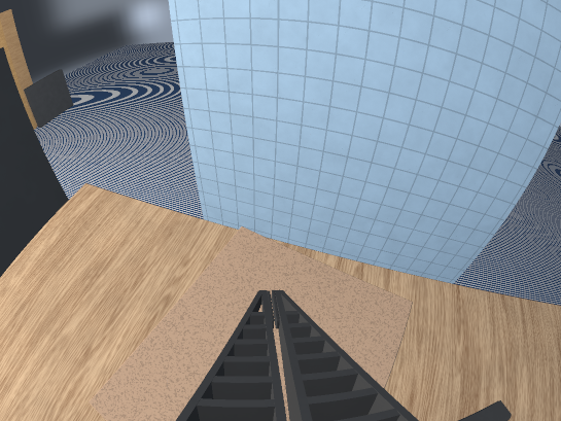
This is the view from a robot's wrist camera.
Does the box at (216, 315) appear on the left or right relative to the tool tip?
left
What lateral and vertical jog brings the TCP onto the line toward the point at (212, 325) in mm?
left by 37; down by 89
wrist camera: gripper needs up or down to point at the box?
down
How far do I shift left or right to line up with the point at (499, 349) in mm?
right by 286
